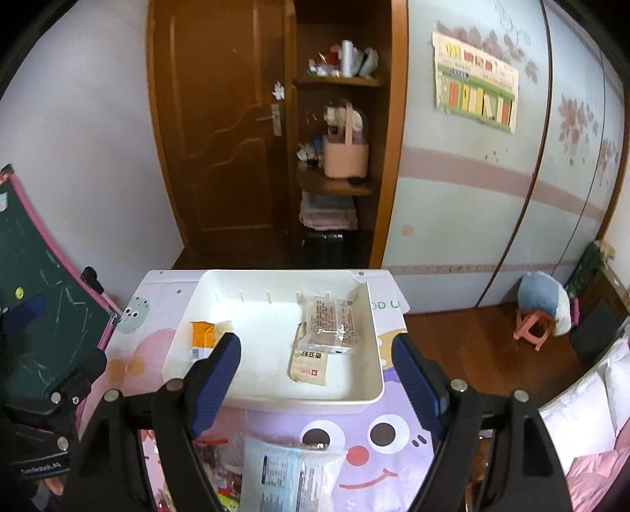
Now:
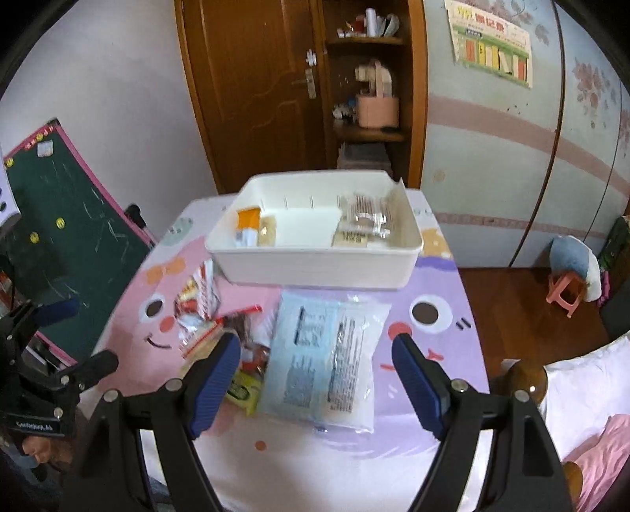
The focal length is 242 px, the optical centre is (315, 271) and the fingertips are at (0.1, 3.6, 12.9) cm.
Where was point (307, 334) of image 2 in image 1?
[272, 477]
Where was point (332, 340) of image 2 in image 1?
[295, 483]
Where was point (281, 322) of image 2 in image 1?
[248, 463]
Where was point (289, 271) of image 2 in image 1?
[250, 403]
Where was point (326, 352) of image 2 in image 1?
[290, 491]
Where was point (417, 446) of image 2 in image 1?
out of view
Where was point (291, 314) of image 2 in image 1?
[256, 457]
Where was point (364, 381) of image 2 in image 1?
[324, 509]
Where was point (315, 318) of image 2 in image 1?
[278, 465]
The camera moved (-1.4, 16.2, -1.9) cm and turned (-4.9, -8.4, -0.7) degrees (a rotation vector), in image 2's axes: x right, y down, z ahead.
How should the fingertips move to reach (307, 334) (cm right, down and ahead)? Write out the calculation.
Same point in image 1: (272, 477)
Lens distortion: too large to triangulate
Depth by eye ≈ 25.3 cm
Right of the camera ≈ -0.9 cm
Down from the camera ≈ 6.8 cm
From the fingertips = (right, down, depth) - fingertips = (-0.9, 6.8, 25.3) - (0.1, 3.6, 12.9) = (-1.0, 3.2, 12.4) cm
Between the fingers? no
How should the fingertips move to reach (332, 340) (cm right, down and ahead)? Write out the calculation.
Same point in image 1: (295, 483)
Lens distortion: too large to triangulate
Depth by eye ≈ 24.3 cm
Right of the camera ≈ 1.8 cm
Down from the camera ≈ 7.2 cm
From the fingertips = (right, down, depth) - fingertips = (1.8, 7.2, 24.3) - (0.1, 3.6, 12.9) = (1.7, 3.6, 11.4) cm
Between the fingers? no
